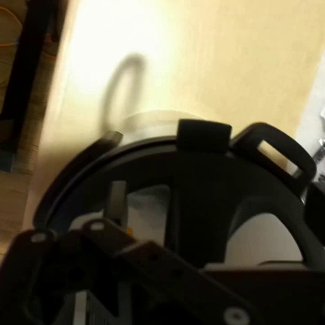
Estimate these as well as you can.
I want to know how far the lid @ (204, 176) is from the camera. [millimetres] Maybe 259 millimetres.
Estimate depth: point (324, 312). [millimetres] Roughly 78 millimetres.
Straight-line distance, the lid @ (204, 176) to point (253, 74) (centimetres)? Somewhere around 29.9 centimetres.
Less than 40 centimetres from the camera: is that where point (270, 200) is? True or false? True
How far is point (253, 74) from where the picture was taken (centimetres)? It's about 50.0 centimetres away.
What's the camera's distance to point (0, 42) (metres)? Point (0, 42) sits about 1.223 metres away.
